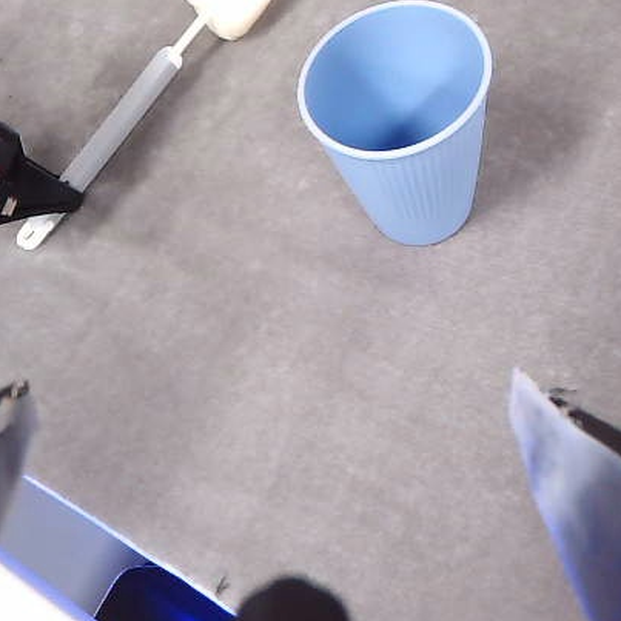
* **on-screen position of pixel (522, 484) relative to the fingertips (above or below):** Below
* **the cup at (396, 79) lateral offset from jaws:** Right 2 inches
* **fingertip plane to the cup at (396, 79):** 9 inches
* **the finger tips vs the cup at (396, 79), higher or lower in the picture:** Lower
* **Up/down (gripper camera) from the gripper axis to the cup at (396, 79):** Up
